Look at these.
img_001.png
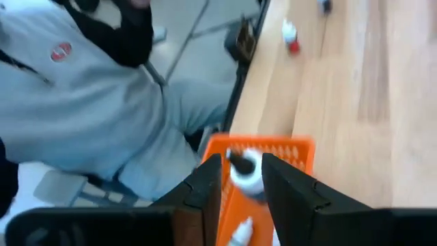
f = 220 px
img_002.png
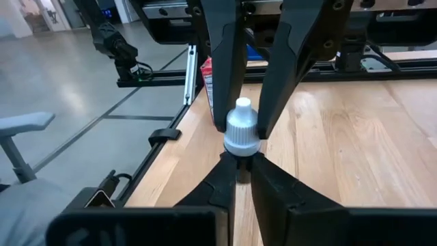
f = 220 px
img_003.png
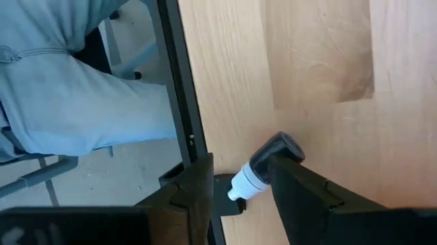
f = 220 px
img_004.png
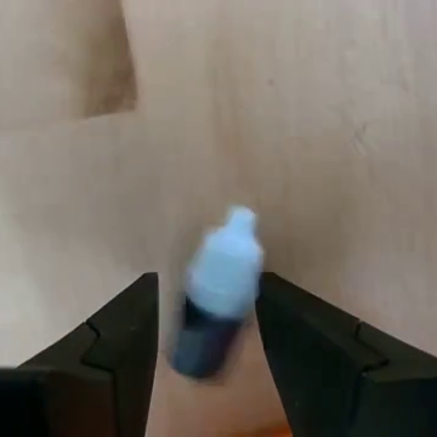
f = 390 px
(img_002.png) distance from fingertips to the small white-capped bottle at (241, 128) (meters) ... 0.024
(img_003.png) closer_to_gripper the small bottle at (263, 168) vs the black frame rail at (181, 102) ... small bottle
